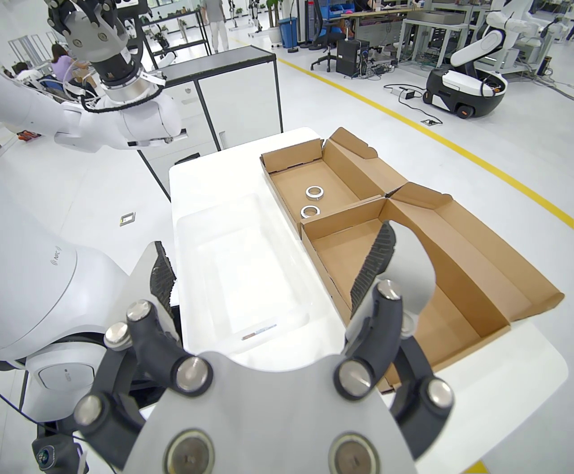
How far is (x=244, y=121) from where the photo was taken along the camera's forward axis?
1.10 meters

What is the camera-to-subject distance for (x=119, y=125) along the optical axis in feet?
1.29

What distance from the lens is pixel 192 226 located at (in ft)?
1.95

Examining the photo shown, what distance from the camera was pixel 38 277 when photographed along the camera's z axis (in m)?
0.32

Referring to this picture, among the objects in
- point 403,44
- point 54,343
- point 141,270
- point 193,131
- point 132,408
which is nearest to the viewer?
point 132,408

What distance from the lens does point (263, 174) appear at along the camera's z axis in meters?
0.71

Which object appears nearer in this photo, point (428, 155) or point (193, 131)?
point (193, 131)

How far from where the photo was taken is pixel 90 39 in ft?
0.85

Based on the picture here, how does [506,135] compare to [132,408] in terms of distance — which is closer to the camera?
[132,408]

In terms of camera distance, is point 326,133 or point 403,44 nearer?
point 326,133

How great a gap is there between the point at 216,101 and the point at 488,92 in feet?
8.36

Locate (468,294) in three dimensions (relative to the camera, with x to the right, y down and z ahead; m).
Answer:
(0.333, 0.116, 0.353)

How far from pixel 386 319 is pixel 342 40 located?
4.10 meters

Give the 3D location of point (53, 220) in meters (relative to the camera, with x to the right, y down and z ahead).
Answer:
(-1.985, -0.059, 1.840)

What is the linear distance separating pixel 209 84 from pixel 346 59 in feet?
10.05

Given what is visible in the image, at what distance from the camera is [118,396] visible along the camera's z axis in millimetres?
61

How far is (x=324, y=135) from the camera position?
2.15 metres

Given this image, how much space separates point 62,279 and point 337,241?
1.744 feet

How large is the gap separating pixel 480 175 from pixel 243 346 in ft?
6.74

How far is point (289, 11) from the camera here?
4251 millimetres

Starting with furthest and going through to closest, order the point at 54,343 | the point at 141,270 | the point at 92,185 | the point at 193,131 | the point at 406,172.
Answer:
the point at 92,185 → the point at 406,172 → the point at 193,131 → the point at 54,343 → the point at 141,270

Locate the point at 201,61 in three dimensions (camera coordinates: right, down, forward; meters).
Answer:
(-0.372, -0.819, 1.041)

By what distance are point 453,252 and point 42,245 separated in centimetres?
73.2
